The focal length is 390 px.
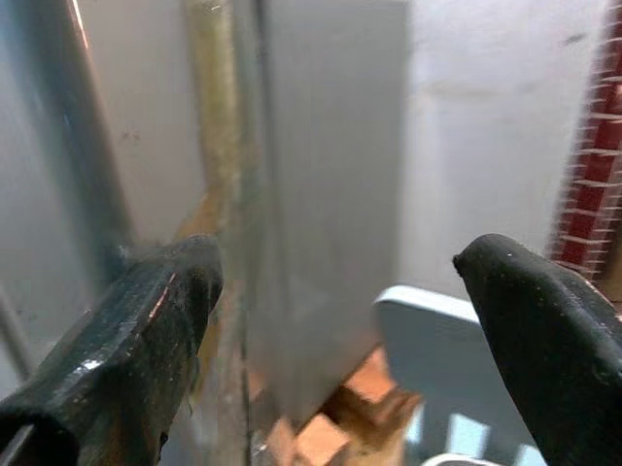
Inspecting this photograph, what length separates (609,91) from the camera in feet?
1.898

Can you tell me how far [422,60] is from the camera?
2.510 feet

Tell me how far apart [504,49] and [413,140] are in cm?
22.9

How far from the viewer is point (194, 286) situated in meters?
0.083

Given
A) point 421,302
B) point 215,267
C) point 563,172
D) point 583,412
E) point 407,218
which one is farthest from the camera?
point 407,218

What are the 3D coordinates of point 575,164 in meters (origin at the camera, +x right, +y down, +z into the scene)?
(0.438, -0.106, 0.646)

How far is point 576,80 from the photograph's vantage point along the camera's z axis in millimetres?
613

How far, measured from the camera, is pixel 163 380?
0.070 meters

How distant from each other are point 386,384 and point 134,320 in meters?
0.930

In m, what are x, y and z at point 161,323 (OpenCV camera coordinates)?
(-0.026, 0.017, 0.068)

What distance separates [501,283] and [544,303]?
0.014m

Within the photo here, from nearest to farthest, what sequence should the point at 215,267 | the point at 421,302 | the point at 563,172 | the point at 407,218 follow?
1. the point at 215,267
2. the point at 421,302
3. the point at 563,172
4. the point at 407,218

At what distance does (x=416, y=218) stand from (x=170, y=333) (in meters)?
0.880

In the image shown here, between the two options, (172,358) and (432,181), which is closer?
(172,358)

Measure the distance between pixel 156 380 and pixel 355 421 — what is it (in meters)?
0.976

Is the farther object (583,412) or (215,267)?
(215,267)

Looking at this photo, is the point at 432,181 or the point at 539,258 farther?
the point at 432,181

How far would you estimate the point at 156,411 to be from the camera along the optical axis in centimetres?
6.9

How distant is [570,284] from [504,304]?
14mm

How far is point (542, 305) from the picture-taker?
0.071 meters

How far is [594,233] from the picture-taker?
0.649 meters

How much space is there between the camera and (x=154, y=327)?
0.215 feet

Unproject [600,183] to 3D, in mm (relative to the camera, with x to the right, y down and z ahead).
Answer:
(459, -71, 620)
